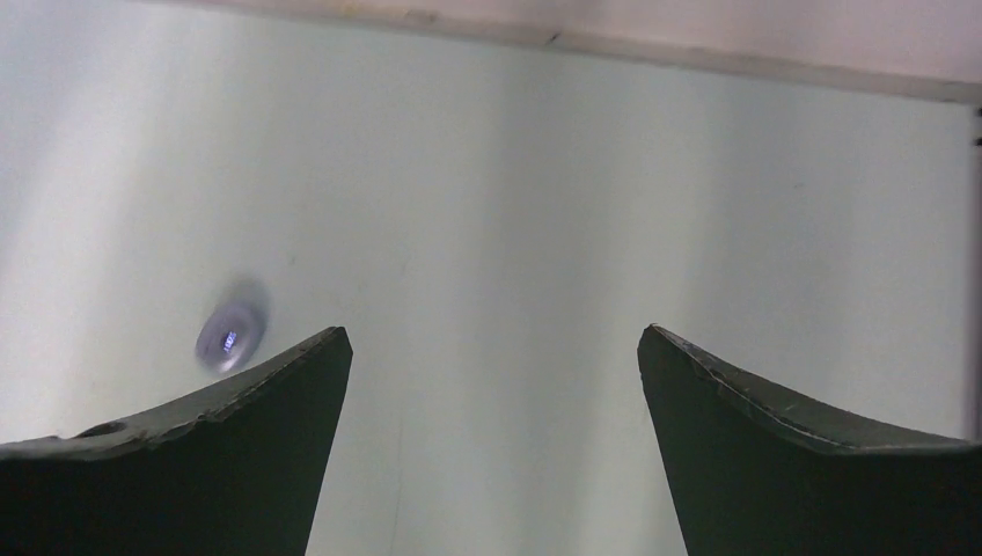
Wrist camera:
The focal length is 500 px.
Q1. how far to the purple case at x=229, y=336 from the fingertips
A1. approximately 36.4 cm

